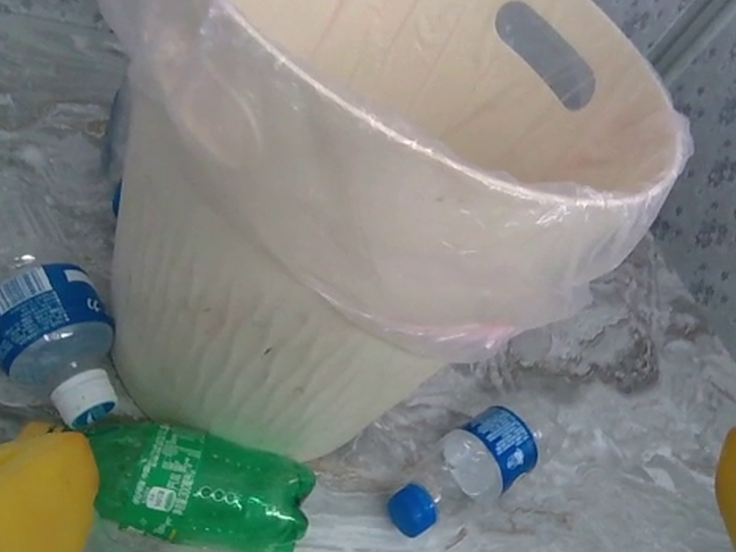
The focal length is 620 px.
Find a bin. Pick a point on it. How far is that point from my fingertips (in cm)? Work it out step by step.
Where the fingertips would meet: pixel (403, 466), depth ≈ 9.3 cm
Bin: pixel (403, 168), depth ≈ 19.5 cm
Forward = object depth - fingertip depth = 19.5 - 9.3 = 10.2 cm
Right of the fingertips ≈ 0.1 cm
Down from the fingertips ≈ -5.5 cm
Total distance = √(forward² + right² + down²) = √(10.2² + 0.1² + (-5.5)²) = 11.6 cm
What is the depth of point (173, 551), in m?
0.36
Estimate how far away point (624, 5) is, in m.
0.83
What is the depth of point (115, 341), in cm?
39.7
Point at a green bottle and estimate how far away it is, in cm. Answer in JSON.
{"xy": [197, 486], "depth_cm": 33.0}
